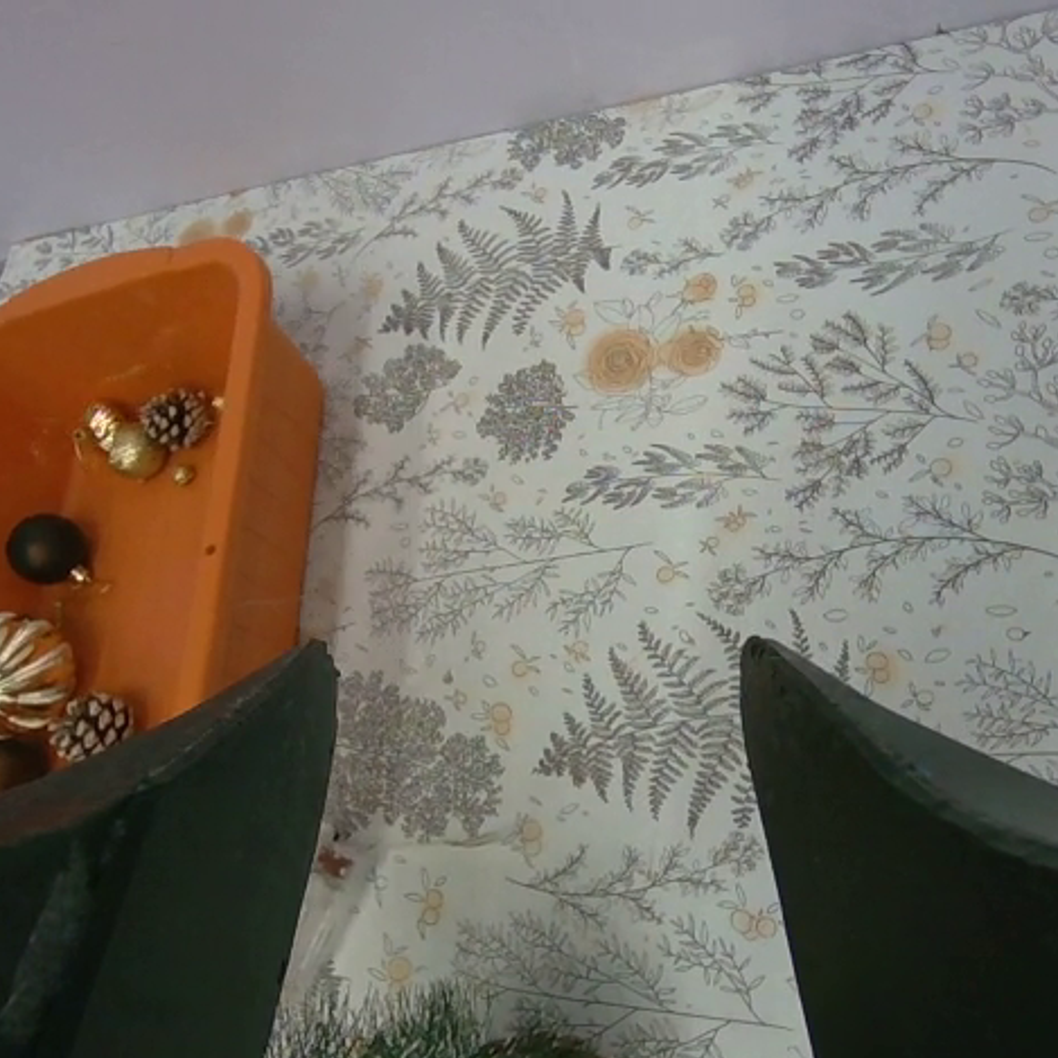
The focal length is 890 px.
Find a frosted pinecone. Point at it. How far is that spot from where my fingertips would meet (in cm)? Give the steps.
Where the fingertips would meet: pixel (533, 666), depth ≈ 14.9 cm
Frosted pinecone: pixel (95, 723), depth ≈ 51.8 cm
Ahead = object depth - fingertip depth = 51.8 - 14.9 = 36.9 cm
Right of the fingertips ≈ -26.2 cm
Down from the fingertips ≈ 8.2 cm
Straight-line distance = sqrt(ahead^2 + right^2 + down^2) = sqrt(36.9^2 + (-26.2)^2 + 8.2^2) = 46.0 cm
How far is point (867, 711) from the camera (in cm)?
10.7
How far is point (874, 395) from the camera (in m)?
0.421
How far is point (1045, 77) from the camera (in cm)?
43.6
